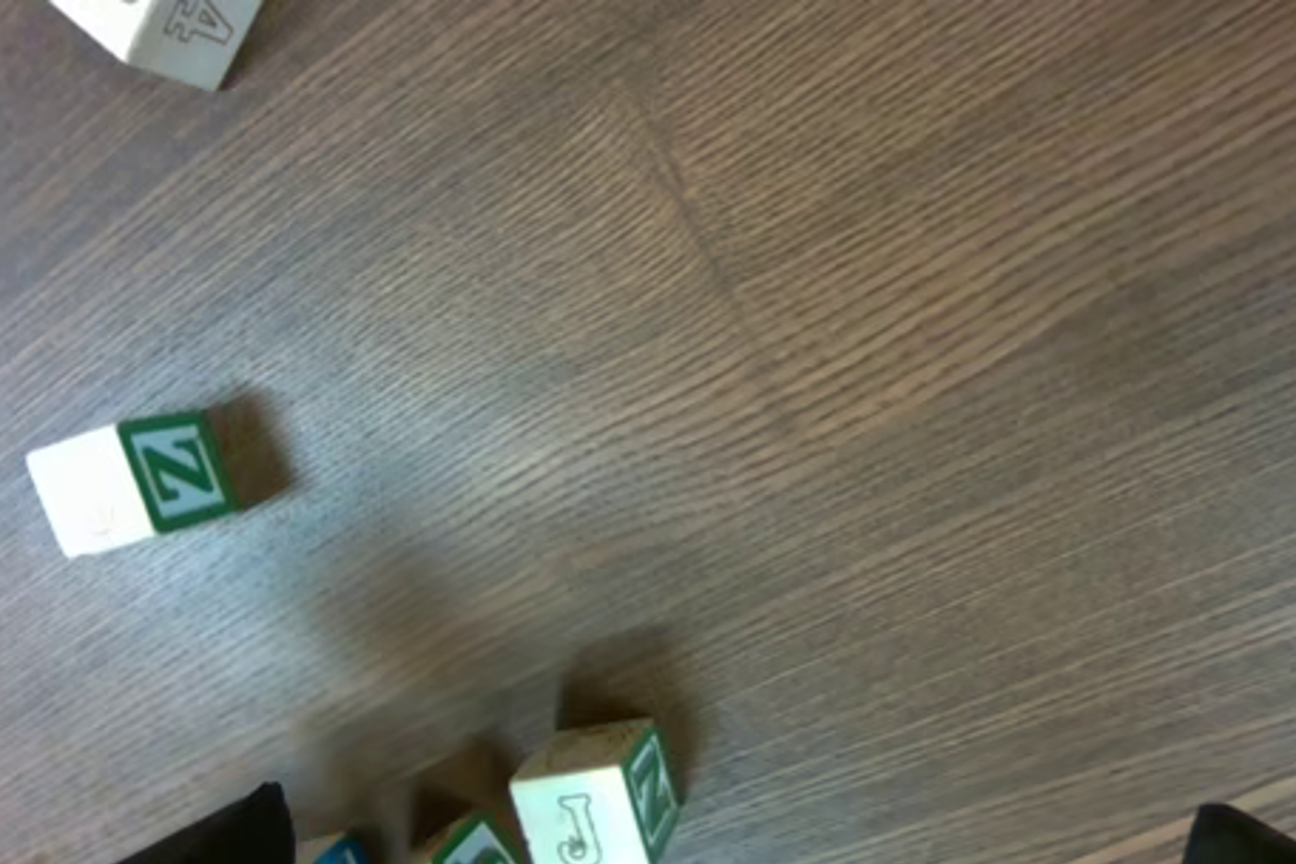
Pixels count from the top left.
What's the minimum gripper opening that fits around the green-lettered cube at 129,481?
2.8 centimeters
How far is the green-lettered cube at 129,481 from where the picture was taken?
22.7 centimeters from the camera.
